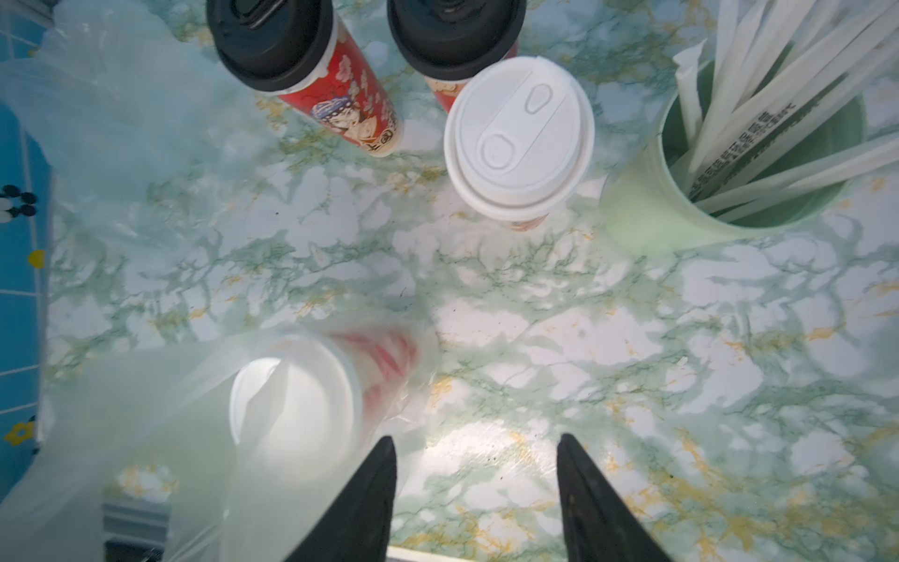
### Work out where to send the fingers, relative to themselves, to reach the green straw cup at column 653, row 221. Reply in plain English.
13.7 cm to the right, 1.7 cm up and 16.6 cm forward.

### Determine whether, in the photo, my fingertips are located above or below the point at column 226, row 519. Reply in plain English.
In the photo, the fingertips are above the point at column 226, row 519.

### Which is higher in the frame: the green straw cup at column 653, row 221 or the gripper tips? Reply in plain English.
The green straw cup at column 653, row 221 is higher in the frame.

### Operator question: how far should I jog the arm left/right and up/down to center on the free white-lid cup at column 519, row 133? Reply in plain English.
It needs 2.8 cm to the right and 7.5 cm up.

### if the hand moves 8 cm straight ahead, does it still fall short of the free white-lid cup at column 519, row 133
yes

